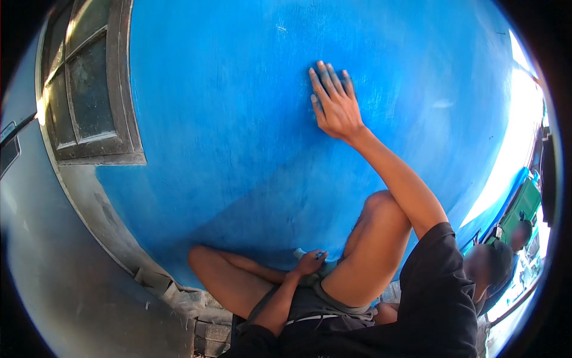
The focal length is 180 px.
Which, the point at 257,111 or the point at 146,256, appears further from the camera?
the point at 146,256

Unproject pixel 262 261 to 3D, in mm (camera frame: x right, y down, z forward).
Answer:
(-53, 310, 656)

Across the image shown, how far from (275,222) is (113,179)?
615 mm

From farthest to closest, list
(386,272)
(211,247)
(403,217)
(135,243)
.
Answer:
(135,243), (211,247), (386,272), (403,217)

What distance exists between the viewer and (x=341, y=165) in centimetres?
44.4

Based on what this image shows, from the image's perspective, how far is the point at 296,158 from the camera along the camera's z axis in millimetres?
435

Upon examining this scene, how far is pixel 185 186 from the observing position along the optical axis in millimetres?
485

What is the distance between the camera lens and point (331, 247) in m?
0.655

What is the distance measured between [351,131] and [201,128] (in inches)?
13.00

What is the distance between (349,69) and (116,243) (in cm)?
133.8

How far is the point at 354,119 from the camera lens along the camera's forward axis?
33.7cm

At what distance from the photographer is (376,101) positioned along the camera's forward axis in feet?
1.124

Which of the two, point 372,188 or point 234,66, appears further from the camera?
point 372,188

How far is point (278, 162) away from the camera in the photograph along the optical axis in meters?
0.443

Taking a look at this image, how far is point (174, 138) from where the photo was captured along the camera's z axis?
0.400 m

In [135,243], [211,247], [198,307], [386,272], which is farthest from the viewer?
[198,307]

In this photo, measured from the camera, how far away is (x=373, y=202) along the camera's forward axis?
1.043ft

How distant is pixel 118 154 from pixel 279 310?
0.664m

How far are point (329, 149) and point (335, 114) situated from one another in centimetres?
10.2

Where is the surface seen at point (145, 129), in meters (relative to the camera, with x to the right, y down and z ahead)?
(-0.349, -0.136, 0.384)

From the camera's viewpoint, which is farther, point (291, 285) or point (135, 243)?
point (135, 243)

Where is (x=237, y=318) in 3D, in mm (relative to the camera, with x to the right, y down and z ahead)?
(-123, 441, 456)

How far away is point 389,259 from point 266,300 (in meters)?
0.356
